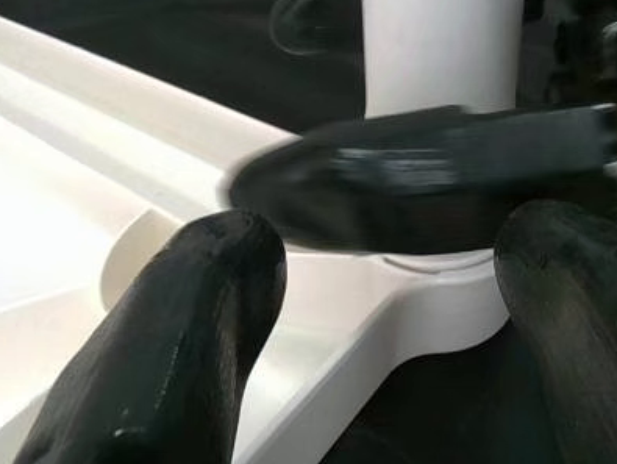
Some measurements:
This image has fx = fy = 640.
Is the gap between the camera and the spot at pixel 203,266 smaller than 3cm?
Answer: no
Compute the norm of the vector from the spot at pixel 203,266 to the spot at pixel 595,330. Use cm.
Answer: 4.5
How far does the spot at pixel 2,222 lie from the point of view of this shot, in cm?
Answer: 24.1
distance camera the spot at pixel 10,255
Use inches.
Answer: 9.0
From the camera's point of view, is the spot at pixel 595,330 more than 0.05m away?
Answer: yes
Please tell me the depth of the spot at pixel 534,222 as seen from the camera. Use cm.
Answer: 8.7
